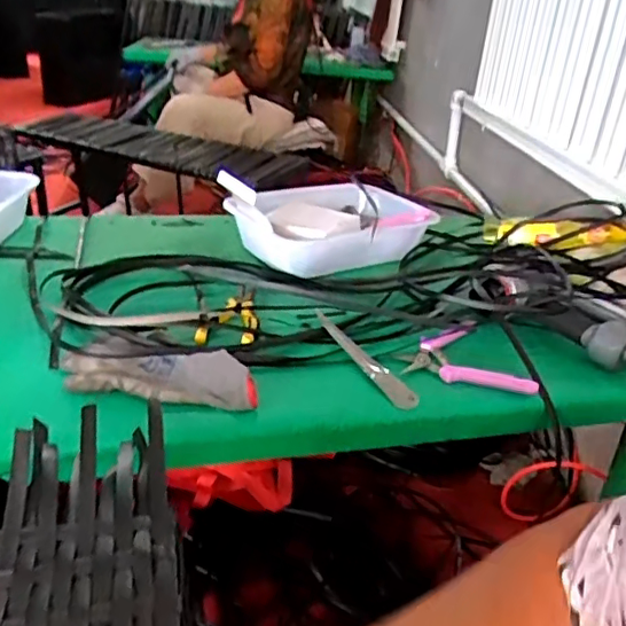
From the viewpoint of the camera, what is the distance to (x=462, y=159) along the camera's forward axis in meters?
1.795

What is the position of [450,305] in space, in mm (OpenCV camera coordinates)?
(157, -9, 731)

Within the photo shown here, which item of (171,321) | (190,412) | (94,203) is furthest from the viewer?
(94,203)

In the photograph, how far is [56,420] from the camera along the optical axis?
581 mm

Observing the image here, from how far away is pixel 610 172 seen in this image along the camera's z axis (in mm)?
1195

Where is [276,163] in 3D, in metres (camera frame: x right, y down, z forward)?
(-0.069, -0.286, 1.222)

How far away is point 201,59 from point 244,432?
6.585 feet

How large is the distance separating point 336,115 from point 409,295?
1.932 meters

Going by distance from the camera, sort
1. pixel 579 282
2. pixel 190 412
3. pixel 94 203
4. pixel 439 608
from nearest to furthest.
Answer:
pixel 439 608, pixel 190 412, pixel 579 282, pixel 94 203

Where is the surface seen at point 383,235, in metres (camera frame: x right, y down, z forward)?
(0.097, -0.107, 0.883)

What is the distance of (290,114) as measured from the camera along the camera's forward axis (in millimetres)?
2144

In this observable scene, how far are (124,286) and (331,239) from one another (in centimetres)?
27.6

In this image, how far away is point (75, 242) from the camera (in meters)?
0.905

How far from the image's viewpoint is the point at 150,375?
625 millimetres

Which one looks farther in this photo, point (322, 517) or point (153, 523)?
point (322, 517)

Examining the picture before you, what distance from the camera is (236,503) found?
3.246 ft

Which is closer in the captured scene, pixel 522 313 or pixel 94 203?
pixel 522 313

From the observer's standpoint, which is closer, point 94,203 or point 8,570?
point 8,570

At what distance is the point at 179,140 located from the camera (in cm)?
133.2

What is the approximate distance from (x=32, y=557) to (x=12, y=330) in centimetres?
46.6

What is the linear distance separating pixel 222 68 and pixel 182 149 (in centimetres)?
106.8

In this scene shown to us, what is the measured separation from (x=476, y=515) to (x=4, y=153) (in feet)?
3.264

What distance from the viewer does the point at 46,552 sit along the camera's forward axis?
311 millimetres
